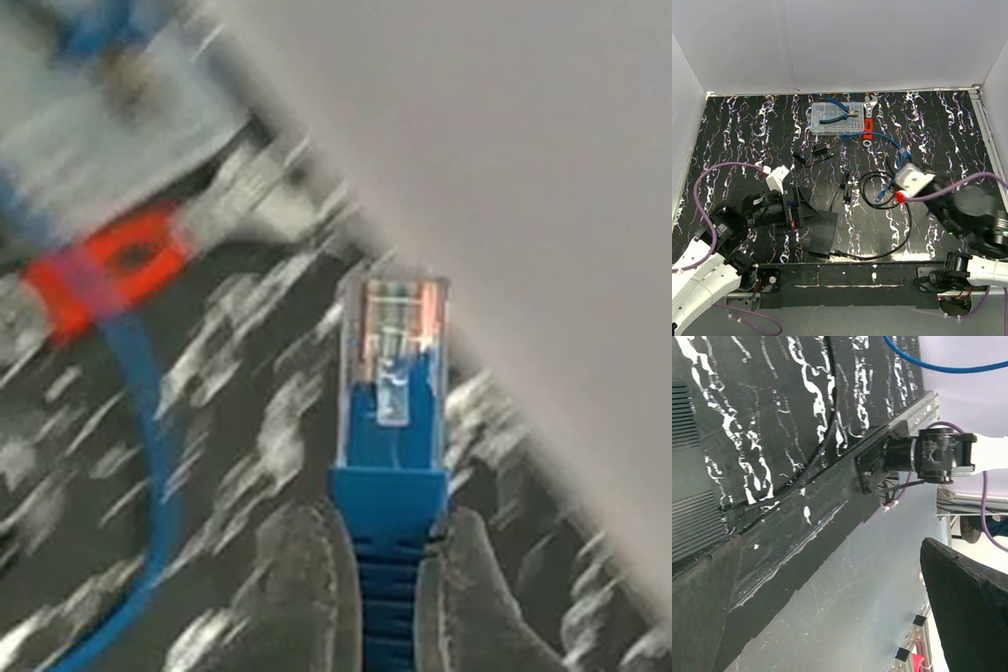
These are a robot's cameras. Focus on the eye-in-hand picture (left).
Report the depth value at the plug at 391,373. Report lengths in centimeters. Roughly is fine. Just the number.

15

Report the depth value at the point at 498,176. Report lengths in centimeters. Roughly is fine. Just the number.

75

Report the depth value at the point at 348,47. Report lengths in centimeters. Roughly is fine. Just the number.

75

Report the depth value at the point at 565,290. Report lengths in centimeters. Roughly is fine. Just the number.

76

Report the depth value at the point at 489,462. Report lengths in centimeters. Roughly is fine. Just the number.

75

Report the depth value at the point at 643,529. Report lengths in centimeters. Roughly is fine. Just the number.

81

